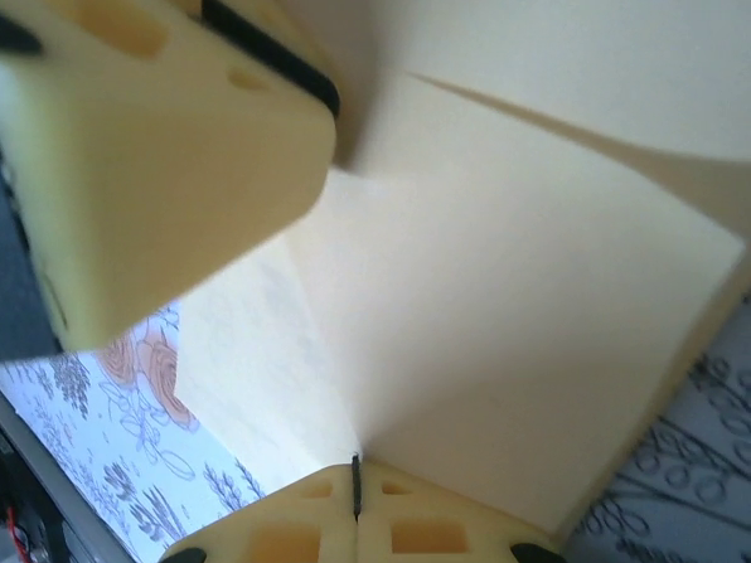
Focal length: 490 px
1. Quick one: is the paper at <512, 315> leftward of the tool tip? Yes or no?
no
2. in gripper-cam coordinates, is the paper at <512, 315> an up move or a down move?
up
